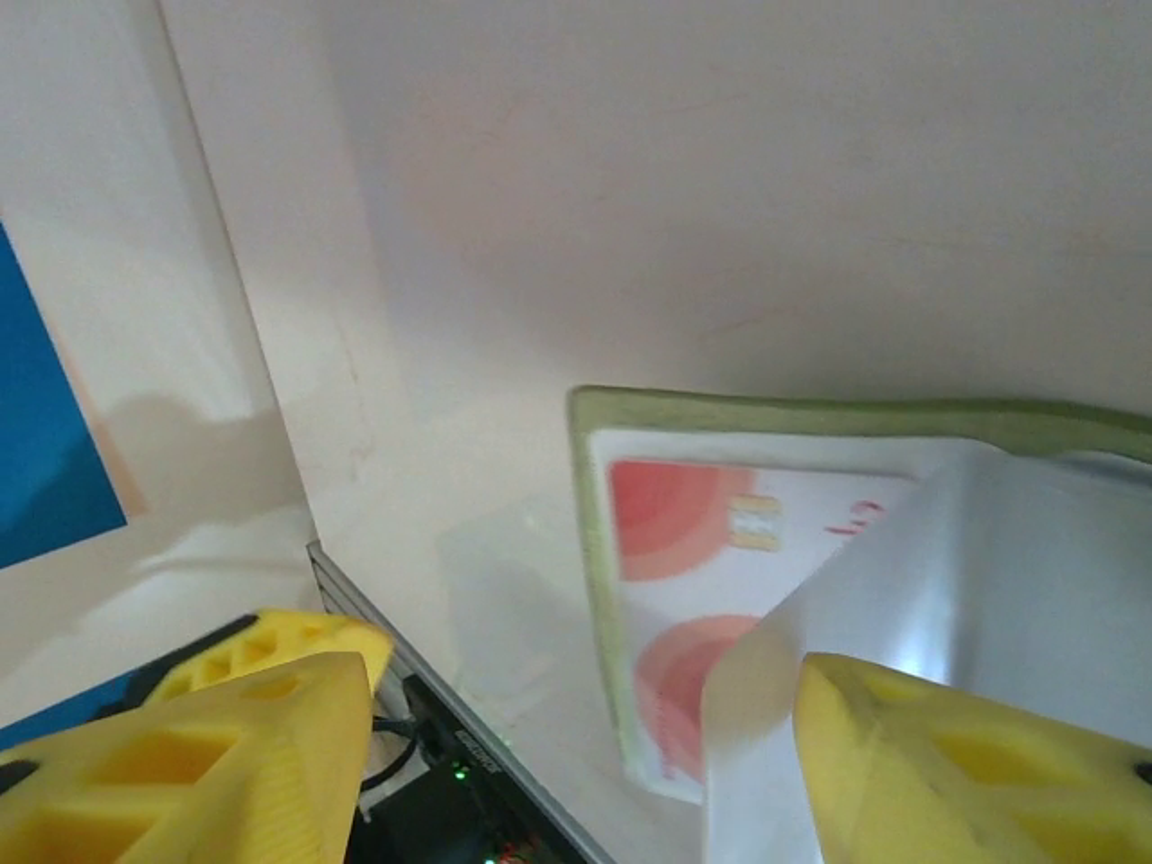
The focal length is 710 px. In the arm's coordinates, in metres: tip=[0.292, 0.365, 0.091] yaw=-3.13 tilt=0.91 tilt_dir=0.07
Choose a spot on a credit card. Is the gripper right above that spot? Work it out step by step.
Credit card: at (711, 521)
Spot straight below the gripper: (836, 528)
Gap right in the picture ~ -0.020 m
Gap up in the picture ~ -0.006 m
Picture right, in the arm's axes = (cos(yaw), sin(yaw)) = (cos(-3.13), sin(-3.13)) = (-1.000, -0.012)
Picture up, in the arm's axes = (-sin(yaw), cos(yaw)) = (0.012, -1.000)
Move = gap right * picture right + gap up * picture up = -0.020 * (-1.000, -0.012) + (-0.006) * (0.012, -1.000) = (0.020, 0.006) m
New position = tip + move = (0.292, 0.365) + (0.020, 0.006) = (0.312, 0.371) m
Length of the move = sqrt(0.020**2 + 0.006**2) = 0.021 m
Lined up (within 0.02 m)? 0.021 >= 0.02, so no
